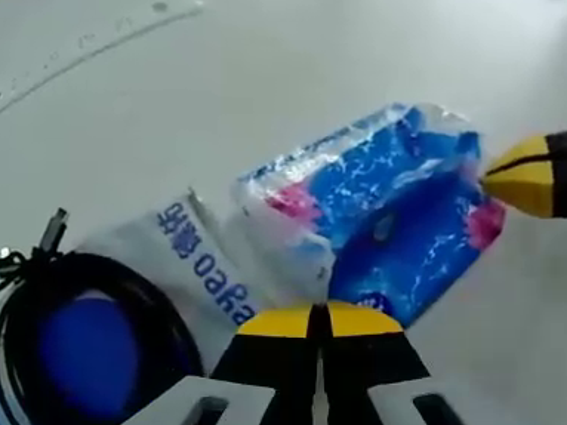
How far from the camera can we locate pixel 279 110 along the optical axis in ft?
0.676

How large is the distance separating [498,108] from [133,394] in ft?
1.106

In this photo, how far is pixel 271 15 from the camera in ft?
0.851

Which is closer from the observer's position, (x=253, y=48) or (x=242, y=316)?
(x=242, y=316)

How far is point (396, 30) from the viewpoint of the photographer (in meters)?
0.266

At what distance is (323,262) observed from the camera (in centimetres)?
13.0

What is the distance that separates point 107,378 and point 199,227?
9.0 cm

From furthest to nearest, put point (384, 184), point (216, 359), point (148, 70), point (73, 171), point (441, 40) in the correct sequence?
point (441, 40), point (148, 70), point (73, 171), point (384, 184), point (216, 359)

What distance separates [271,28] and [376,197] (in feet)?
0.640

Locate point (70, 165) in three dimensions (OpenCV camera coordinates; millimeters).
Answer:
(-146, -26, 176)

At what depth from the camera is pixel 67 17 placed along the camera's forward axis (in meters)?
0.256

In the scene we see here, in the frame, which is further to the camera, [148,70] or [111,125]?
[148,70]

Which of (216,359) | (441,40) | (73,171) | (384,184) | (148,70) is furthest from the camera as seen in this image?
(441,40)

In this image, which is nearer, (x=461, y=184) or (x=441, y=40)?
(x=461, y=184)

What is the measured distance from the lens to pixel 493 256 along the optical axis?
6.60 inches

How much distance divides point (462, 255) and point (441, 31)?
0.877ft

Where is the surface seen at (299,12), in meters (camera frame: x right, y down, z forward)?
(0.013, -0.196, 0.265)

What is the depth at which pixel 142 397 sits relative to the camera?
113 mm

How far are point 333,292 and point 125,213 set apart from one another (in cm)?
12.2

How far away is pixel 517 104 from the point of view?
236 mm

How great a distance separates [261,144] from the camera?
19.3 centimetres

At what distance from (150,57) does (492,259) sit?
0.299 meters

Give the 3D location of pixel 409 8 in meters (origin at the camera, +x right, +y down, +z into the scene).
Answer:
(0.148, -0.241, 0.295)
